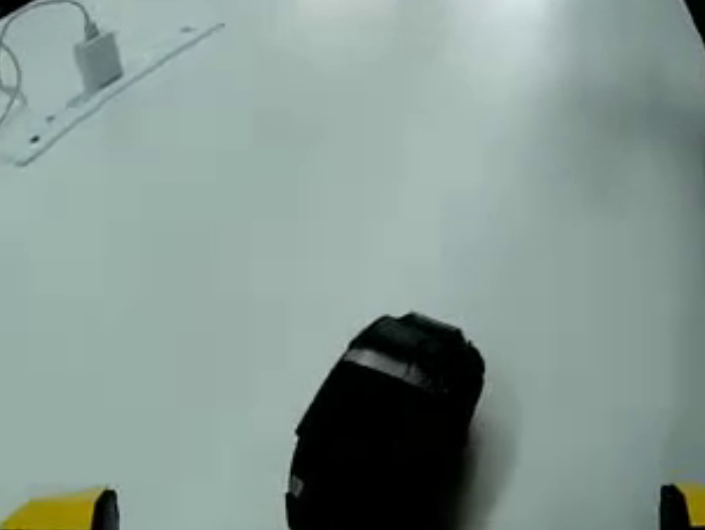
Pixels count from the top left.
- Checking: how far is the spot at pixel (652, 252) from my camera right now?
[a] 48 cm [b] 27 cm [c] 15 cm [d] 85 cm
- [b] 27 cm
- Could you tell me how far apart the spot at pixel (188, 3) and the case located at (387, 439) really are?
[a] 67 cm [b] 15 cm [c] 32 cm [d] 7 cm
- [a] 67 cm
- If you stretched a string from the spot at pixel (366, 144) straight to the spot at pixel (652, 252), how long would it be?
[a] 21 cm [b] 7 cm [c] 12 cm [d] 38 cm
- [a] 21 cm
